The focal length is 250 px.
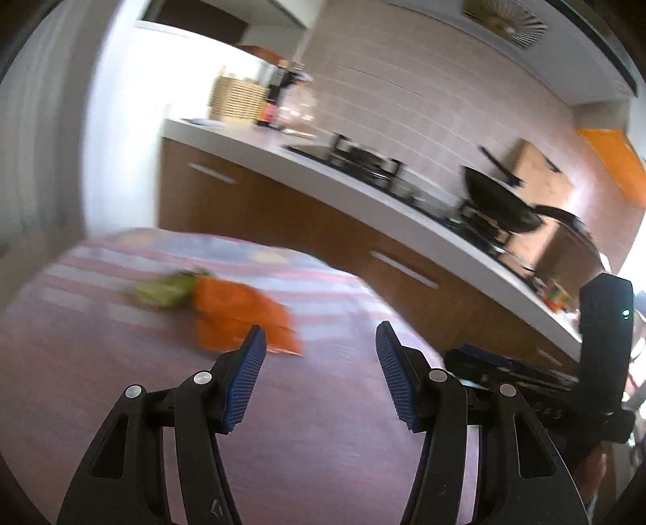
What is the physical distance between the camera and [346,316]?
314 mm

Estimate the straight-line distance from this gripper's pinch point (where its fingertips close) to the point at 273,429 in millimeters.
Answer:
114

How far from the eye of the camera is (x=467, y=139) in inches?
29.57

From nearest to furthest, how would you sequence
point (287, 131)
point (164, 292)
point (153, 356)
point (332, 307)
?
1. point (153, 356)
2. point (164, 292)
3. point (332, 307)
4. point (287, 131)

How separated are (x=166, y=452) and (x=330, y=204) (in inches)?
17.20

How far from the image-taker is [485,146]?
2.406 feet

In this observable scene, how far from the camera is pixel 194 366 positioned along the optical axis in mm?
180

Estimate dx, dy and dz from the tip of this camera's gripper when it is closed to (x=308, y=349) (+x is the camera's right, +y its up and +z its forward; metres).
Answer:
(-0.016, -0.051, 0.122)

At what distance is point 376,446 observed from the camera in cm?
18.7

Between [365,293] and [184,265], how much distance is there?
253 millimetres

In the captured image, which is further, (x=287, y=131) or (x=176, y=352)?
(x=287, y=131)

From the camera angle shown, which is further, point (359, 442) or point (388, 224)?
point (388, 224)

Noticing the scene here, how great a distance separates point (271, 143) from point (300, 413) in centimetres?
54.0

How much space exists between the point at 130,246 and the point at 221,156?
32.5 cm

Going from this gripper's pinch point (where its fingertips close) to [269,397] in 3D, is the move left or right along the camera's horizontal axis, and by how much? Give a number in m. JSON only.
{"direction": "left", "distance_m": 0.047}

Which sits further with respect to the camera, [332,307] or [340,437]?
[332,307]

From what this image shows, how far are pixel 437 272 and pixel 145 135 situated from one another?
2.466 feet

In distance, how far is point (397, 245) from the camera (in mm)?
449

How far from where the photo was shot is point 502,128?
67.2cm

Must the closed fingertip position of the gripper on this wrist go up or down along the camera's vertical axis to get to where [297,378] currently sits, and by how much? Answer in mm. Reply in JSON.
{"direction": "down", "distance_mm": 71}

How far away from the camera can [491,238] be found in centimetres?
59.3

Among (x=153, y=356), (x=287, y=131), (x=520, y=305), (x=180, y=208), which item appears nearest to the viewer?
(x=153, y=356)

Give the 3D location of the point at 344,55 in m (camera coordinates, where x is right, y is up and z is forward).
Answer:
(0.083, 0.867, 0.742)

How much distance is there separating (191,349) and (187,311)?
0.145 feet

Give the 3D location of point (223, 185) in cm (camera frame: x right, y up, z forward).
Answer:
(-22.9, 18.7, 51.2)

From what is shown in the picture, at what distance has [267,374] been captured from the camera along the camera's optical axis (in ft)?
0.691

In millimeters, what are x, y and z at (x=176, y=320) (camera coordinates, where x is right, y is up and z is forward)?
(-141, -51, 204)
